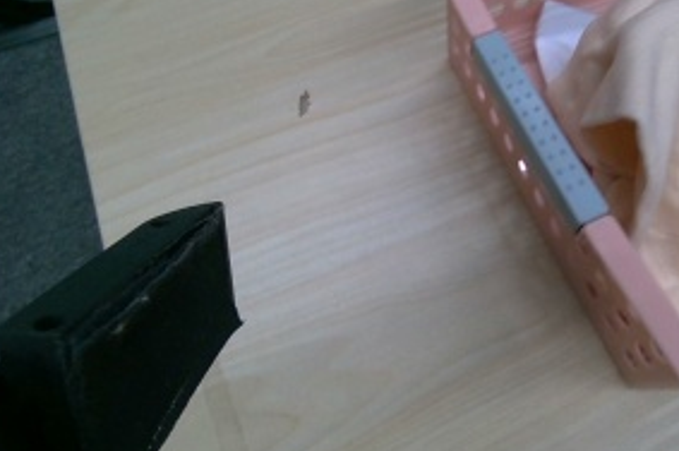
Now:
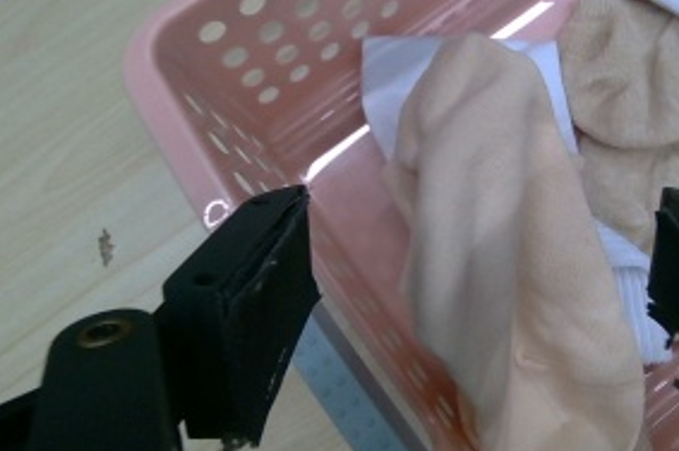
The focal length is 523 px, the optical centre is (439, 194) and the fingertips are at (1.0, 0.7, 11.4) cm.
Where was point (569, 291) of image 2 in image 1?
out of view
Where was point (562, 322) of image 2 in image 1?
out of view
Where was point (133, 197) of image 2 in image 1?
[334, 75]
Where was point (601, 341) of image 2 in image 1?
out of view
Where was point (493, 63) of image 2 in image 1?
out of view
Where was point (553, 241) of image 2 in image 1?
out of view
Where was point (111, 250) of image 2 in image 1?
[308, 106]
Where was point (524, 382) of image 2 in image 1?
[646, 247]
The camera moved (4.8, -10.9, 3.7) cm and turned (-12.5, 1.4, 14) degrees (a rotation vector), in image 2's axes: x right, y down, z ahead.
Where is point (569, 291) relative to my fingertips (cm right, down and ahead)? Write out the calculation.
Match in image 1: out of view, so can't triangulate
Estimated depth ≈ 16.1 cm
Right of the camera = (x − centre x) × depth / focal length = (569 − 439) × 16.1 / 523 = 4.0 cm
Down from the camera = (y − centre y) × depth / focal length = (291 − 194) × 16.1 / 523 = 3.0 cm
From the fingertips = (right, down, depth) − fingertips = (4.0, 3.0, 16.1) − (1.0, 0.7, 11.4) = (3.0, 2.3, 4.7) cm
Between the fingers? no
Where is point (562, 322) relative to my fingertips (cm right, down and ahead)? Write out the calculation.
Match in image 1: out of view, so can't triangulate
Estimated depth ≈ 16.3 cm
Right of the camera = (x − centre x) × depth / focal length = (562 − 439) × 16.3 / 523 = 3.8 cm
Down from the camera = (y − centre y) × depth / focal length = (322 − 194) × 16.3 / 523 = 4.0 cm
From the fingertips = (right, down, depth) − fingertips = (3.8, 4.0, 16.3) − (1.0, 0.7, 11.4) = (2.8, 3.3, 4.9) cm
Between the fingers? no
